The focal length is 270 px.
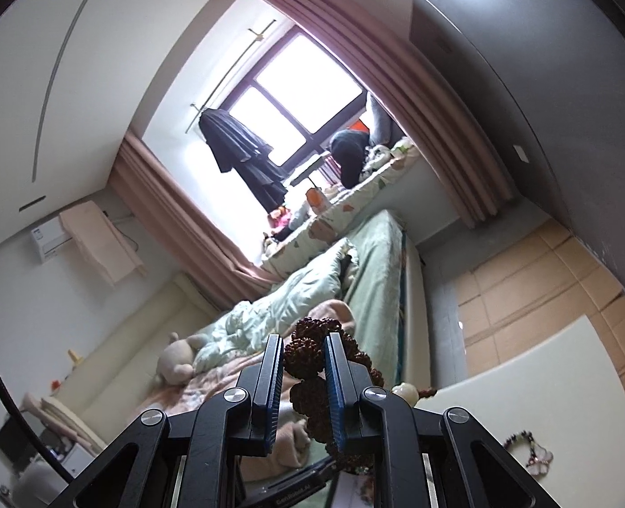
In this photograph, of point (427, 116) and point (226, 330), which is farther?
point (226, 330)

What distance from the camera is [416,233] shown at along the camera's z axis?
179.0 centimetres

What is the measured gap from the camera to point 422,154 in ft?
4.63

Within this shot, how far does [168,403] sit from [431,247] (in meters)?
1.99

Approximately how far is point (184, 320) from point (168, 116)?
1989mm

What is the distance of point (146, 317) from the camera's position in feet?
6.82

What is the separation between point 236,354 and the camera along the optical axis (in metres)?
1.24

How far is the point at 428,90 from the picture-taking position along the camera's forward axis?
126.1 cm

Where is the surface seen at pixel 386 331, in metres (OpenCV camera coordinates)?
(0.210, 0.217, 0.737)

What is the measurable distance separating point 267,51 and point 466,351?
3.15 metres

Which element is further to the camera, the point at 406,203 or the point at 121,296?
the point at 121,296

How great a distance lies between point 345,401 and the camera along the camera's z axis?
2.87 inches

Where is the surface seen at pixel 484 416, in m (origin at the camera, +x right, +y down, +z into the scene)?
(0.247, 0.223, 0.282)

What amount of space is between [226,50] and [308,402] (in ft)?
9.15

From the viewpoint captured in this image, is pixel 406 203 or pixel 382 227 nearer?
pixel 382 227

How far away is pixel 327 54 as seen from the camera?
2248 millimetres

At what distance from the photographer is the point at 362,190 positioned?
177.7cm

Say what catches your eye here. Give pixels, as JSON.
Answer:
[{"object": "bracelet", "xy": [313, 370]}]
